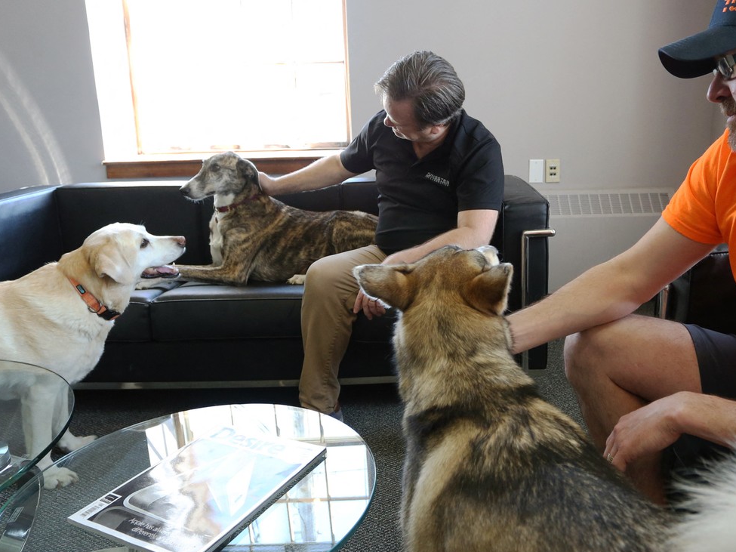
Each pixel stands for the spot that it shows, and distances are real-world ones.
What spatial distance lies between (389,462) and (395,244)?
89 cm

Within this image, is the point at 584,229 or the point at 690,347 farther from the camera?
the point at 584,229

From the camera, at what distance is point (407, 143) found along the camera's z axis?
2503mm

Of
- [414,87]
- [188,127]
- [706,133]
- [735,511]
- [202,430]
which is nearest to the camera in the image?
[735,511]

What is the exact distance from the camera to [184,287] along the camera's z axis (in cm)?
274

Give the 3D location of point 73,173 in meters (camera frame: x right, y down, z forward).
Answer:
(-1.76, -0.63, 3.87)

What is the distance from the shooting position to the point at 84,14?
3644 mm

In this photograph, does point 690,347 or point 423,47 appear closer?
point 690,347

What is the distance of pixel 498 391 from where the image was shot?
98cm

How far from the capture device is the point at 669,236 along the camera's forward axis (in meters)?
1.44

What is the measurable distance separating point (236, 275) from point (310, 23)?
6.31 feet

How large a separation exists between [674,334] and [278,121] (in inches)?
124

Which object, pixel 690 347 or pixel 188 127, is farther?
pixel 188 127

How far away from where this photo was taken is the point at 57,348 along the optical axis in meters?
2.11

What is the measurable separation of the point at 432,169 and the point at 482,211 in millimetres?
302

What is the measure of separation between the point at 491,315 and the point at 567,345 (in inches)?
22.7

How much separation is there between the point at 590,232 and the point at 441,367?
9.40 feet

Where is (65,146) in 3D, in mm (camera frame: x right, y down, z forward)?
(-1791, -783, 3837)

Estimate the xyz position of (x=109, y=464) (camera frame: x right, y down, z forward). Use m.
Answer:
(-0.60, 0.44, 1.50)

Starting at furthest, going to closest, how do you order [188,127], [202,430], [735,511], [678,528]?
[188,127] → [202,430] → [678,528] → [735,511]

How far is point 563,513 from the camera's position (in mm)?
780

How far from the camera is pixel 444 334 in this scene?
3.46 ft

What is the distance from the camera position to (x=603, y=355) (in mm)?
1428
